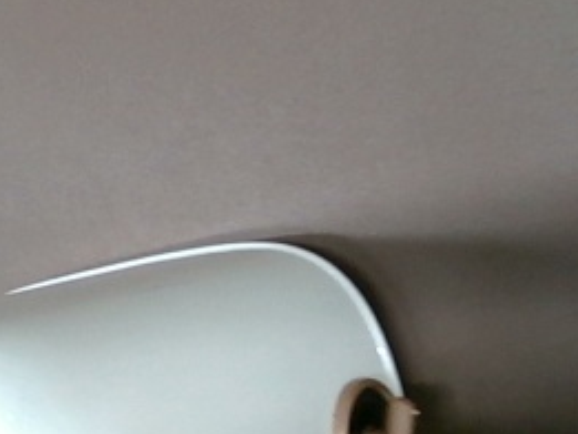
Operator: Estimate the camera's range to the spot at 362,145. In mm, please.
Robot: 297 mm
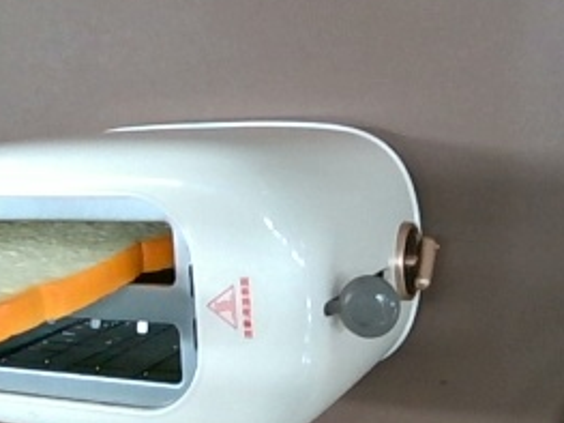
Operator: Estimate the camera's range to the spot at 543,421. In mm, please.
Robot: 433 mm
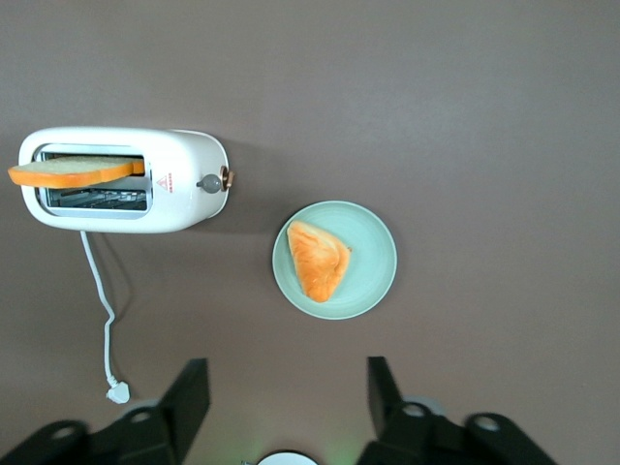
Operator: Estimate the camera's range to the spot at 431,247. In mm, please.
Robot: 609 mm
